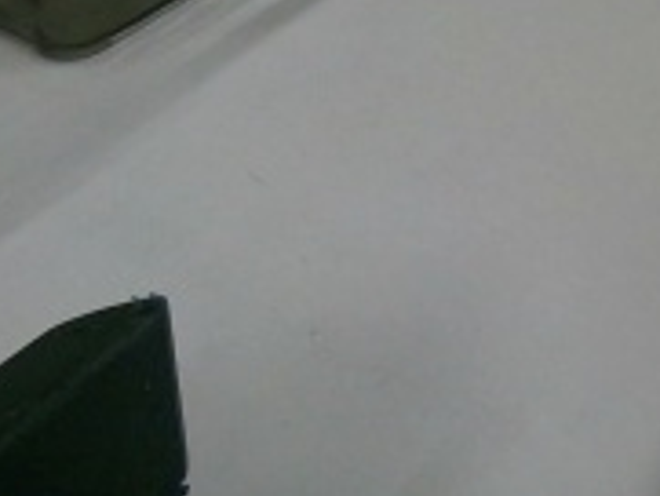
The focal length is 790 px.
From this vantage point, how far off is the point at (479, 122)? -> About 209 mm
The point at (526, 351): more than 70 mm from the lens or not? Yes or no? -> Yes
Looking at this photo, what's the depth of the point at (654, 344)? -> About 159 mm
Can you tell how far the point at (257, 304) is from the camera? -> About 170 mm
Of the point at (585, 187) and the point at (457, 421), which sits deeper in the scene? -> The point at (585, 187)
